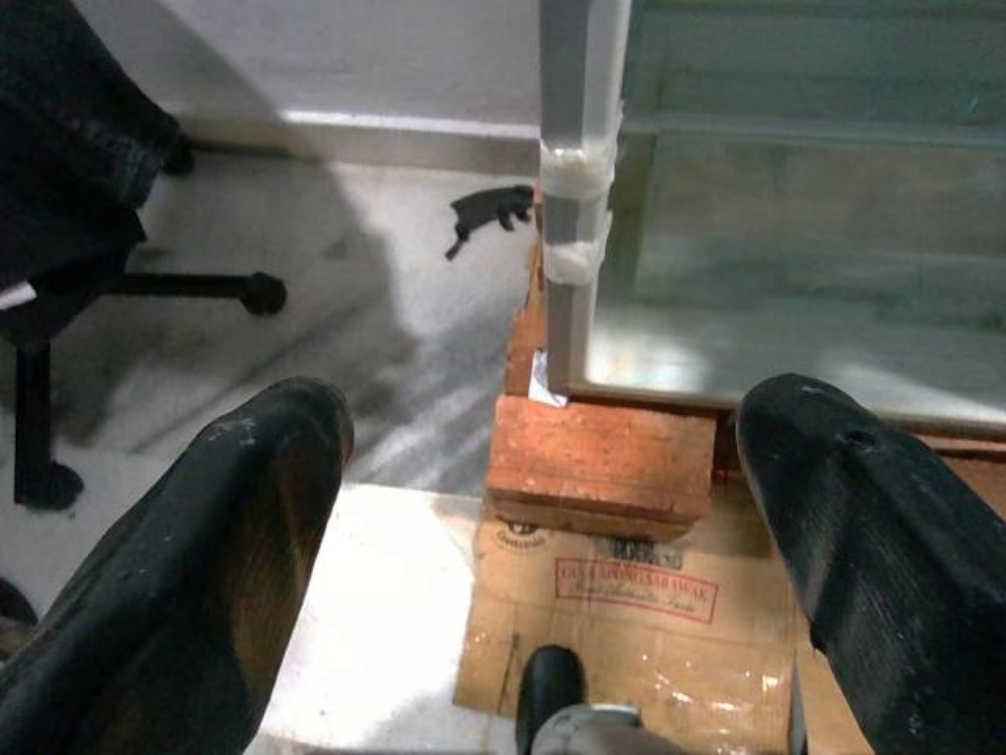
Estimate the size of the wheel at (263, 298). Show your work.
Real size ~ 5.7 cm
Edge pixels: (256, 315), (272, 278)
Size in pixels = sqrt((272 - 256)**2 + (315 - 278)**2) = 40 px
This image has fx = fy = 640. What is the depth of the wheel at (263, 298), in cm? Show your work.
Depth = focal length * real size / size in pixels = 640 * 5.7 / 40 = 91.2 cm
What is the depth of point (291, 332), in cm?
87.3
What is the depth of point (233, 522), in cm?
6.4
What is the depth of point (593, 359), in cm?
55.9
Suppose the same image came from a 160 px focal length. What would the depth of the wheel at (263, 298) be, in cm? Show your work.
Depth = focal length * real size / size in pixels = 160 * 5.7 / 40 = 22.8 cm
